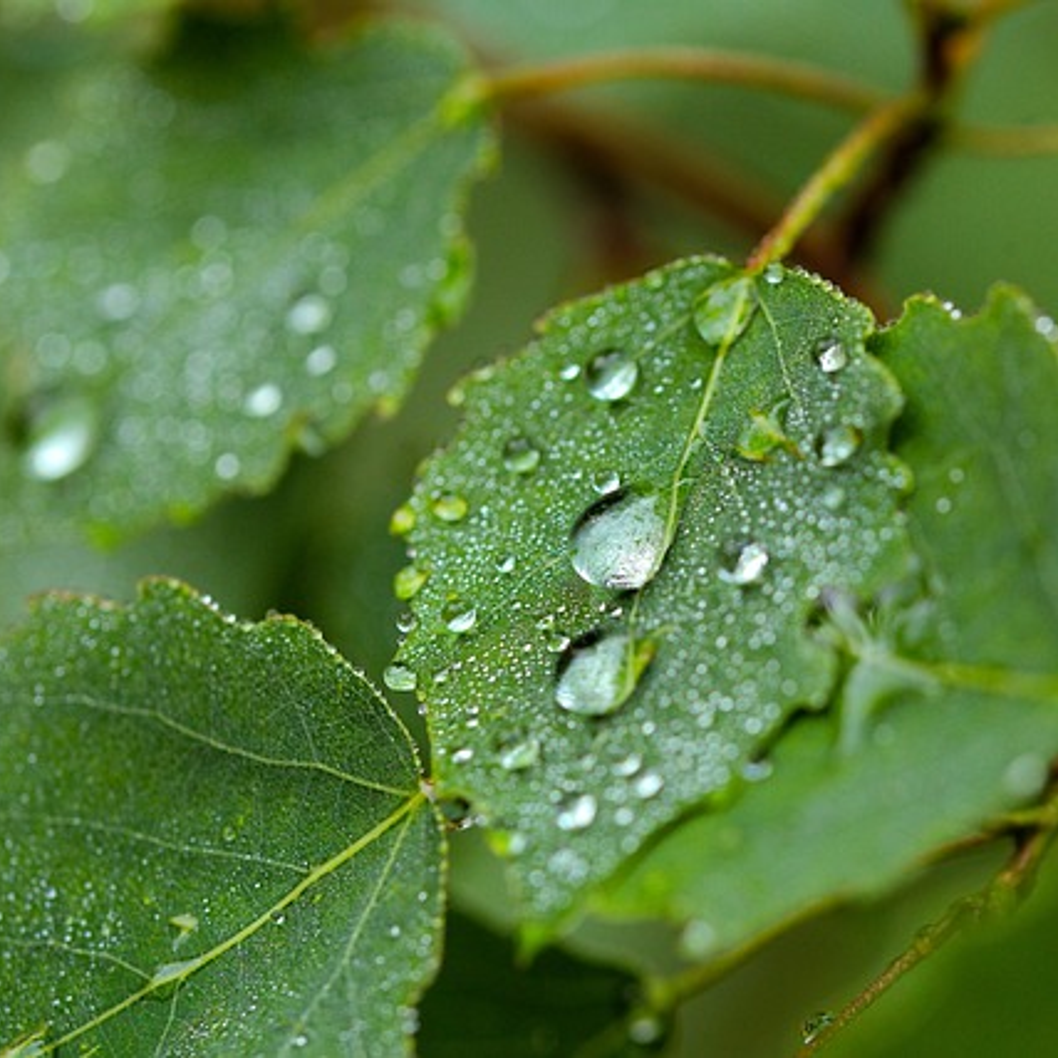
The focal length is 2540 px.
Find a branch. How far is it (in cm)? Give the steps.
Pixel: (687, 73)
Edges: (484, 78), (880, 92)
Size in the image = sqrt((880 - 484)^2 + (92 - 78)^2) = 396 px
True size: about 3.2 cm
Distance = focal length * true size / size in the image = 2540 * 3.2 / 396 = 20.5 cm
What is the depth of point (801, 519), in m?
0.149
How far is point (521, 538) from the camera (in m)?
0.154
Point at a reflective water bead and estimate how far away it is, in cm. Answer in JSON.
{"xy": [620, 541], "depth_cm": 15.2}
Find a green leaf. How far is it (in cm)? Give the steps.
Pixel: (640, 556)
Edges: (496, 843), (794, 273)
Size in the image = sqrt((794 - 496)^2 + (843 - 273)^2) = 643 px
True size: about 3.8 cm
Distance = focal length * true size / size in the image = 2540 * 3.8 / 643 = 15.0 cm
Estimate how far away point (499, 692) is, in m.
0.148
